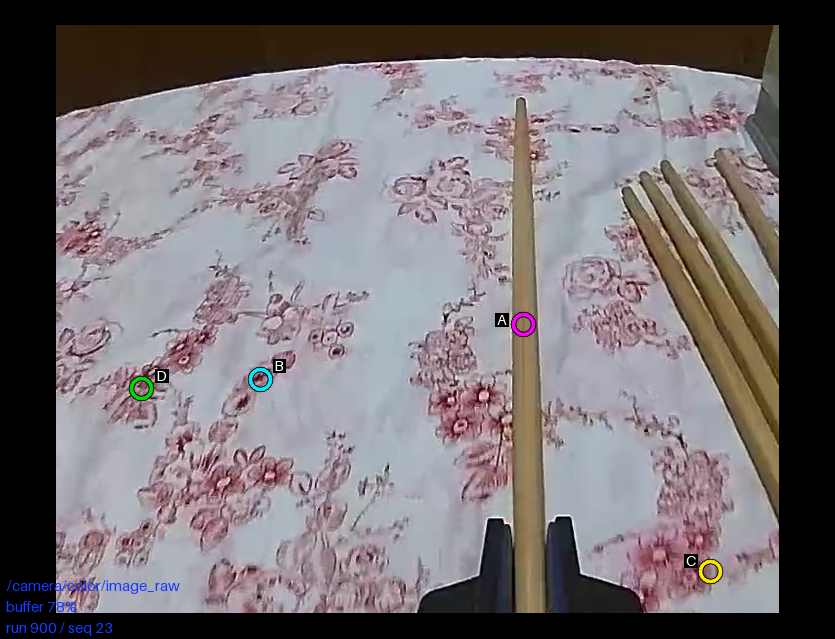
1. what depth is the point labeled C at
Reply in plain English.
The z-distance from the camera to the point labeled C is 0.115 m.
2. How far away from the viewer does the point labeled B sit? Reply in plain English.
The point labeled B appears at a camera distance of 0.169 m.
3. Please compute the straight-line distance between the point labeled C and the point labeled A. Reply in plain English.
From the point labeled C to the point labeled A it is 0.081 m.
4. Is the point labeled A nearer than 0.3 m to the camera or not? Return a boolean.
true
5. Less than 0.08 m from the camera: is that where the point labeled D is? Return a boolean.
false
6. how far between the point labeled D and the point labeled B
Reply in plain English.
distance from the point labeled D to the point labeled B is roughly 0.041 m
